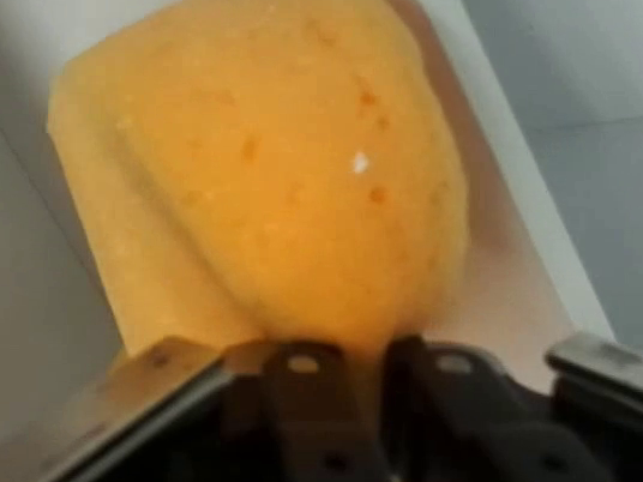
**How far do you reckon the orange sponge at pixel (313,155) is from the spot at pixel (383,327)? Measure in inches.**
About 1.2 in, straight-line.

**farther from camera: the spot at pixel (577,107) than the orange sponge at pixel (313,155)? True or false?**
True

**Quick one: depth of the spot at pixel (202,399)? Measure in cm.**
Maybe 11.7 cm.

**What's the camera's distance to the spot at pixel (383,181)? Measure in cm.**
The depth is 14.2 cm.

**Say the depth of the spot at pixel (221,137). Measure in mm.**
142 mm from the camera.

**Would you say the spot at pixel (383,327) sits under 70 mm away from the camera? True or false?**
False

